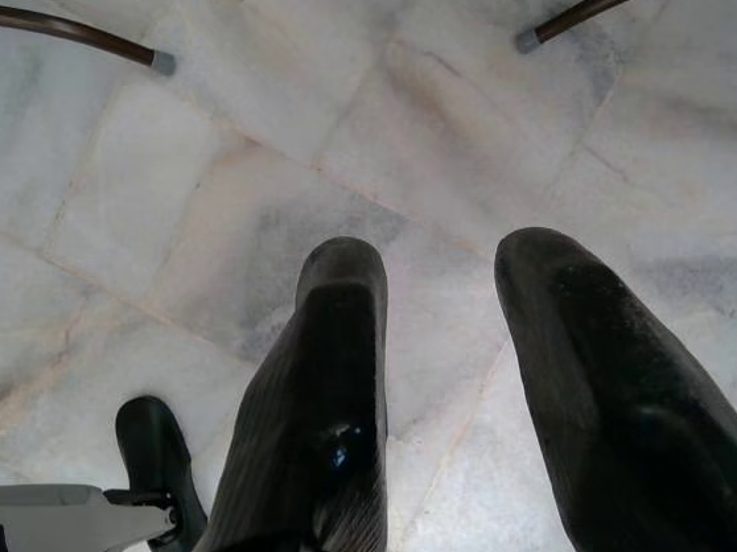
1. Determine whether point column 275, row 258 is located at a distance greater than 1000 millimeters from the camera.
no
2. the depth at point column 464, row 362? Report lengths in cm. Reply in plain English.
In this image, the depth of point column 464, row 362 is roughly 65.7 centimeters.
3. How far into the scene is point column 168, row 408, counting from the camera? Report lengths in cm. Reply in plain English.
Looking through the camera, point column 168, row 408 is about 65.1 centimeters away.
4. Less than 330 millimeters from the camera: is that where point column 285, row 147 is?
no
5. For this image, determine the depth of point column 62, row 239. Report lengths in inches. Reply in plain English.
Point column 62, row 239 sits 26.3 inches from the camera.
